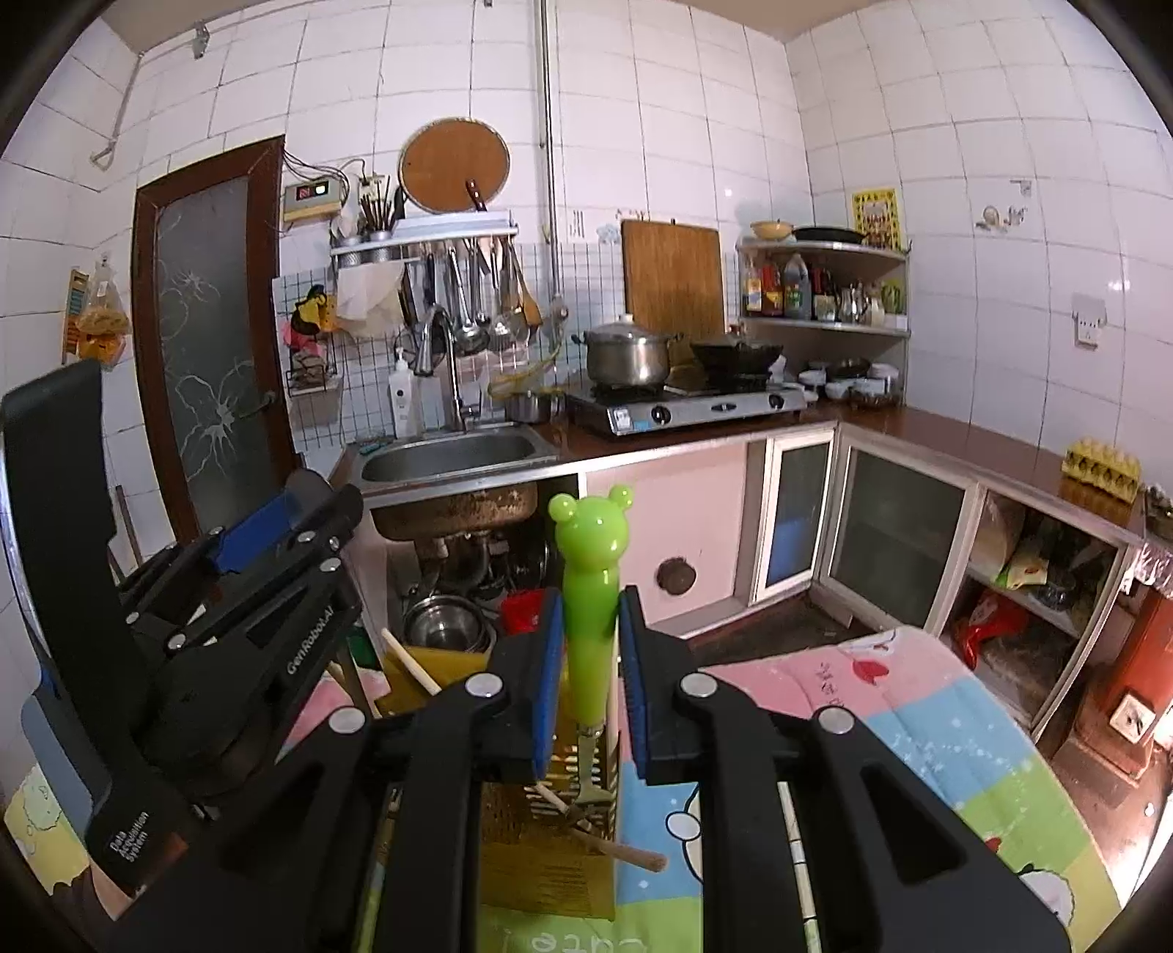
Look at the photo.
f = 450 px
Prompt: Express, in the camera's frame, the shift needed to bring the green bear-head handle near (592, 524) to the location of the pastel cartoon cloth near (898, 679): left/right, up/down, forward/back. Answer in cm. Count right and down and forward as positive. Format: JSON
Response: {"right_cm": 29.2, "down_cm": 17.7, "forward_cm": 21.8}

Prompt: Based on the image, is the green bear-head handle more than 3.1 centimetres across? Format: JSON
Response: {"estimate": false}

